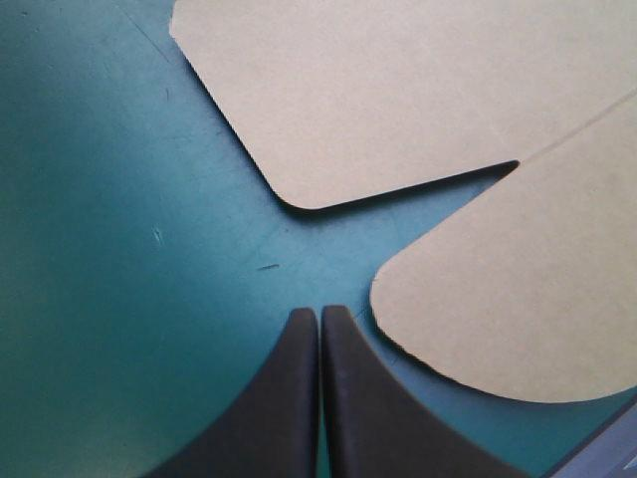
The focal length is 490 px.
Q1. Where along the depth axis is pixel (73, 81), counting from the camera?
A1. Roughly 24.5 centimeters.

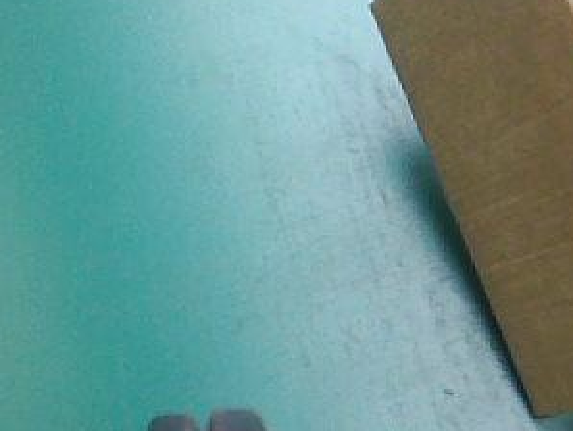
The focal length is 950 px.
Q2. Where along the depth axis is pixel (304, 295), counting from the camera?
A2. Roughly 42.3 centimeters.

